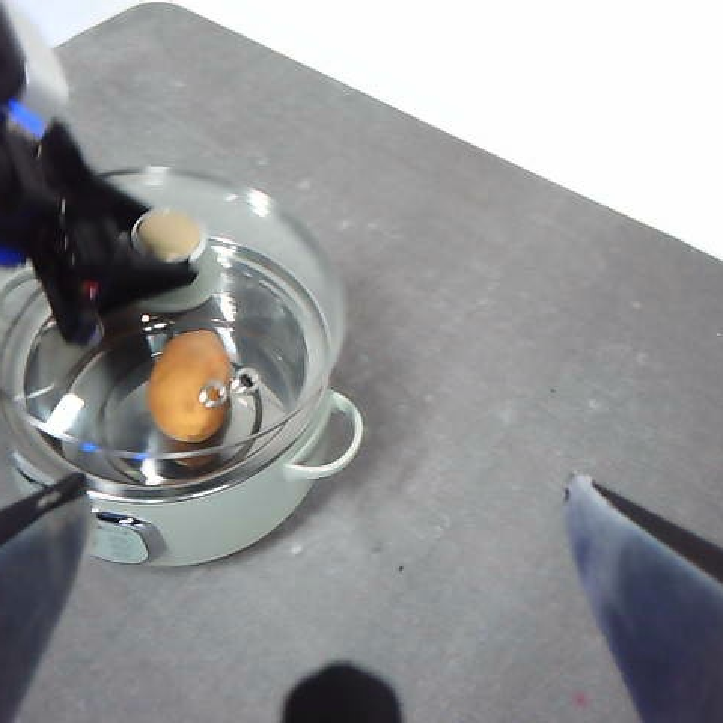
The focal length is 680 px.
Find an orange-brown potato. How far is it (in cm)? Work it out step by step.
Location: (193, 360)
Edge pixels: (182, 440), (195, 332)
Apparent size = sqrt((195 - 182)^2 + (440 - 332)^2) = 109 px
Physical size ≈ 8.5 cm
Distance = focal length * physical size / apparent size = 680 * 8.5 / 109 = 53.0 cm
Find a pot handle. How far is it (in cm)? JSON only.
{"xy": [341, 402], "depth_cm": 49.8}
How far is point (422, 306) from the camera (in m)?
0.715
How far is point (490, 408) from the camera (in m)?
0.646
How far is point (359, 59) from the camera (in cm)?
90.4
